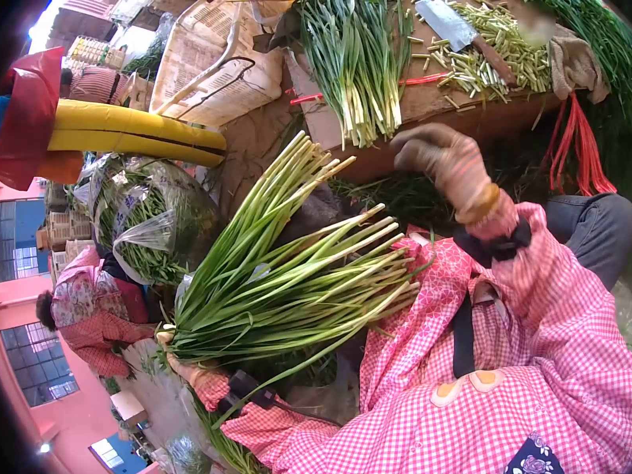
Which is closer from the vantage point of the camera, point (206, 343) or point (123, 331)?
point (206, 343)

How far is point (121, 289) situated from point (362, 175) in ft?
3.55

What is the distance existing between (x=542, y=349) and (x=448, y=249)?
21.7 cm

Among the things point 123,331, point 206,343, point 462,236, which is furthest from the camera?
point 123,331

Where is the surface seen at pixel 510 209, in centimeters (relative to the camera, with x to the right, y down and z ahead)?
(19.3, -2.8, 18.5)

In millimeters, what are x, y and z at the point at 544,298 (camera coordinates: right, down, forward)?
(242, 67, 166)

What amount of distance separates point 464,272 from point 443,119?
0.28m

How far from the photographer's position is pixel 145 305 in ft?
2.88

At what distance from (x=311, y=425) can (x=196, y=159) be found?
974 millimetres

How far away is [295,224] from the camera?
32.3cm

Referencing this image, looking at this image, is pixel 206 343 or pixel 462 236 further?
pixel 206 343

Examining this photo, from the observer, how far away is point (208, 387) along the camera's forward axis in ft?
0.94

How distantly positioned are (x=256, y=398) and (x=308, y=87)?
0.58 meters

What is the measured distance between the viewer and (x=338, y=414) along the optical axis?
1.256ft

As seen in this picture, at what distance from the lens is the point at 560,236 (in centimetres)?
31.4

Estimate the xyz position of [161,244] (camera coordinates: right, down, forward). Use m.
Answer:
(-0.400, 0.019, 0.536)

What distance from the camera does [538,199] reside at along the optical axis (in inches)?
18.03

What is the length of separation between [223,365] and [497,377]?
361mm

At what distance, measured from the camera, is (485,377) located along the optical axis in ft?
0.54

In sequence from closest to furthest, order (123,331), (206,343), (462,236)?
(462,236)
(206,343)
(123,331)

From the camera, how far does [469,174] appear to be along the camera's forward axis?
0.20 meters

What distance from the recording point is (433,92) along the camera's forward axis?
1.136ft
